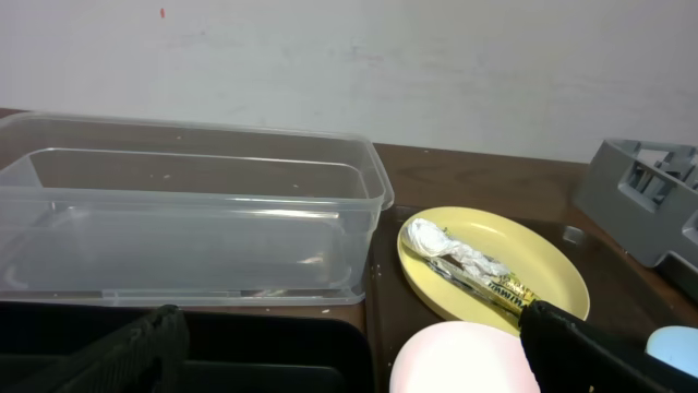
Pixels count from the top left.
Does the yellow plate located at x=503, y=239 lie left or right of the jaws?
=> right
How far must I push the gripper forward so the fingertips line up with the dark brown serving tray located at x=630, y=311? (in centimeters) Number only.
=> 19.3
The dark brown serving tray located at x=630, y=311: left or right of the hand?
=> right
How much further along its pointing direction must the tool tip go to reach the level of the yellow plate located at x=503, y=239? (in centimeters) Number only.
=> 27.5
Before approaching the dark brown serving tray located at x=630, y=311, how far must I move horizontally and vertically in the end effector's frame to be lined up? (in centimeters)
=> right: 27.8 / down: 18.3
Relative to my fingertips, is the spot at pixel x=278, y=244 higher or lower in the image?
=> higher
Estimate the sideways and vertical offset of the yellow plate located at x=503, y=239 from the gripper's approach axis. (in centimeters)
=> right: 17.5 / down: 15.1
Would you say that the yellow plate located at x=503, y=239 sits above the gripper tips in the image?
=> yes
